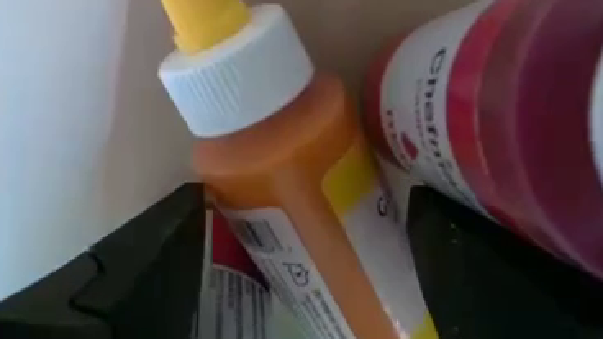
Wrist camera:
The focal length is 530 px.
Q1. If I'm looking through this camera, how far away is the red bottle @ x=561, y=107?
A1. Approx. 2.3 inches.

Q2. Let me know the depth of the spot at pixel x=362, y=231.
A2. Approx. 3.9 inches.

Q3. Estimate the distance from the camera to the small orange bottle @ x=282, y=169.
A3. Approx. 3.6 inches.

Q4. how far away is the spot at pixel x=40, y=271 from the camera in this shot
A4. Approx. 5.5 inches.

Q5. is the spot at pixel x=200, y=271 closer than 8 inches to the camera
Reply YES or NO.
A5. YES.

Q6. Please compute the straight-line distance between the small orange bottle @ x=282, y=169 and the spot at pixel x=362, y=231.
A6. Approx. 0.8 inches.

